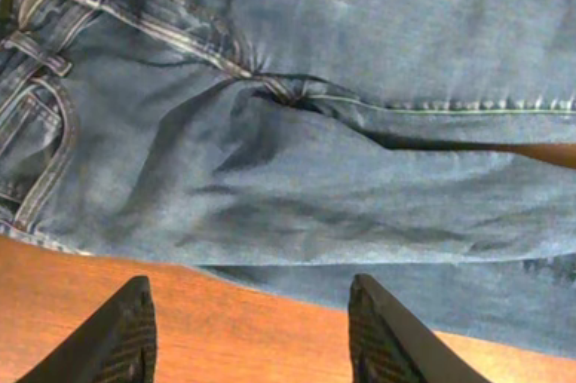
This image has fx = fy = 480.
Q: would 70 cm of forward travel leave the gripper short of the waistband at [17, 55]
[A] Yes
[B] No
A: B
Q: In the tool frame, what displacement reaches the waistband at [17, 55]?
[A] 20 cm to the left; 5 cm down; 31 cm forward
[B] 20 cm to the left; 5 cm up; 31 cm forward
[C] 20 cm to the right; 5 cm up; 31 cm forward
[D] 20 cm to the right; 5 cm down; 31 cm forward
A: A
